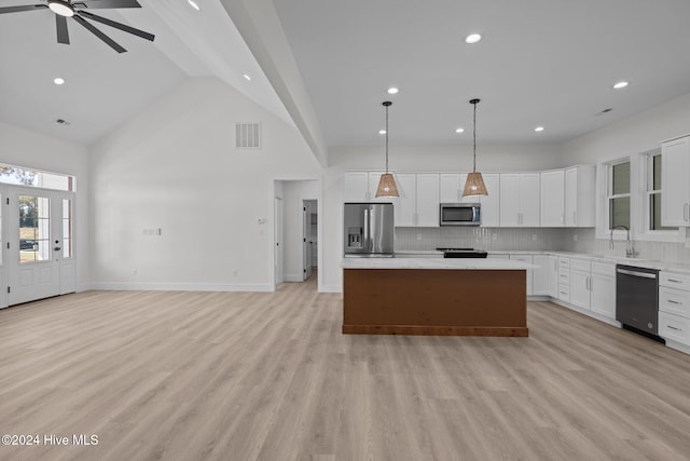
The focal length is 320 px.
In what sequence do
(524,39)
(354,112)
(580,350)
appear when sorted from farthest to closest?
(354,112) > (580,350) > (524,39)

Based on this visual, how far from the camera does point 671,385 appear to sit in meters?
2.69

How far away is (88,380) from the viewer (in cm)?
278

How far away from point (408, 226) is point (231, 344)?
12.6 ft

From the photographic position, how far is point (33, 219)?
586 cm

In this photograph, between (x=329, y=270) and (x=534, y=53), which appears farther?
(x=329, y=270)

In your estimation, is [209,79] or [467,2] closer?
[467,2]

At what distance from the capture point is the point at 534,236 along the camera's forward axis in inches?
247

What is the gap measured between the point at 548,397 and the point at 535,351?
1077 mm

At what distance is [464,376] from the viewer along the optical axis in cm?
286

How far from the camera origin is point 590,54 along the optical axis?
3057 mm

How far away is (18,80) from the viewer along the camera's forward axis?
190 inches

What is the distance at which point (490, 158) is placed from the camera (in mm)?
6426

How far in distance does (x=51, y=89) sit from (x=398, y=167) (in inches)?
238

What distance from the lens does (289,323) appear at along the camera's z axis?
4.49m

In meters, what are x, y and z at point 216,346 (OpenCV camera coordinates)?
(-1.43, 1.28, 3.59)

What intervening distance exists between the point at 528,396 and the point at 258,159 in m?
6.01

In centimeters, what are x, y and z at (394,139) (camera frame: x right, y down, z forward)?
(92, -170, 608)

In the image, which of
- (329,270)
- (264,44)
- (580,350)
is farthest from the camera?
(329,270)

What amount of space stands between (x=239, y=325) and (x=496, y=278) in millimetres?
3378

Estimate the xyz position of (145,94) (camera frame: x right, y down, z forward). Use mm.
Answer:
(-3961, -2690, 6402)

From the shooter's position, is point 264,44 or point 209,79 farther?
point 209,79

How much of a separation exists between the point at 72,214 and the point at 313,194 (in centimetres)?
503
